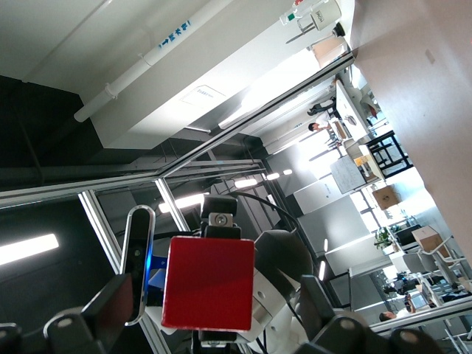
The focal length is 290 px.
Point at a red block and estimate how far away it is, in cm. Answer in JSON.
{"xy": [210, 271], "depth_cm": 17.5}
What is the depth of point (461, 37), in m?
0.465
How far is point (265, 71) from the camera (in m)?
3.475
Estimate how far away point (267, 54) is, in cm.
309.3
